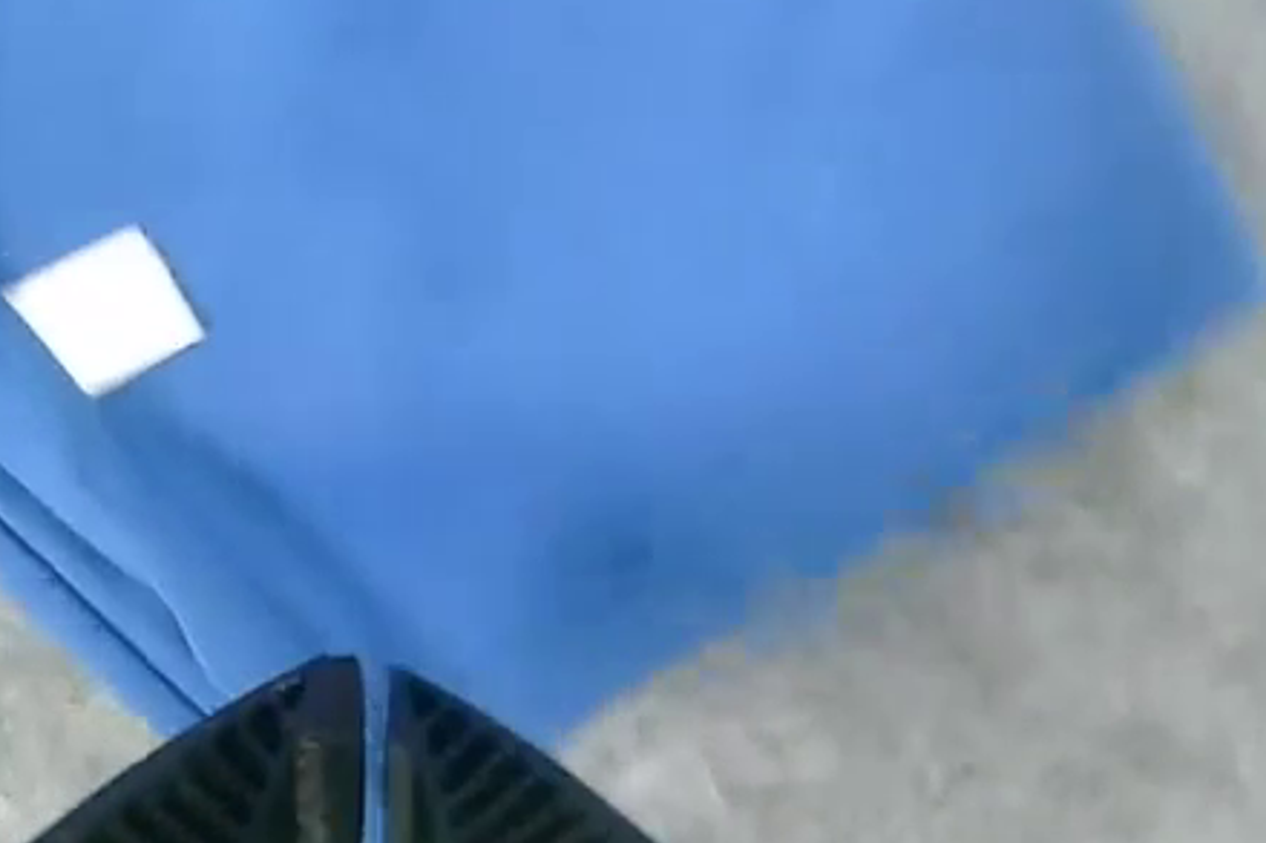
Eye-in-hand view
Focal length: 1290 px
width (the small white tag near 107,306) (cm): 1.8
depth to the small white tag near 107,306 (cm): 16.2
